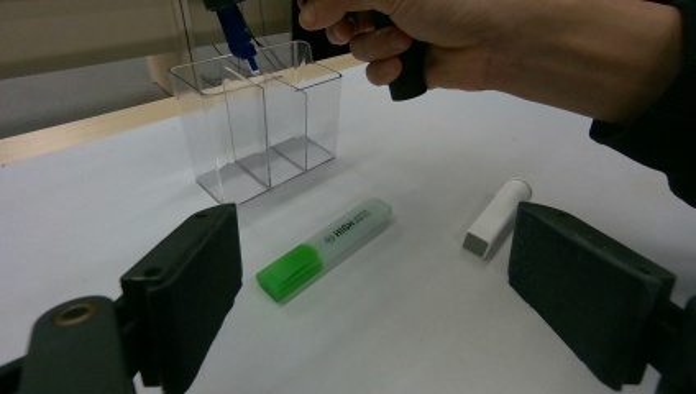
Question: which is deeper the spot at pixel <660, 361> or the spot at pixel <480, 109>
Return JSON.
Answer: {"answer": "spot at pixel <480, 109>"}

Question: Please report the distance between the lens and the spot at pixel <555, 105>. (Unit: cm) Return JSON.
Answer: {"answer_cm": 20}

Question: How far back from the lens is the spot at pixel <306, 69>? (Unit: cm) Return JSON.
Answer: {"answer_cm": 33}

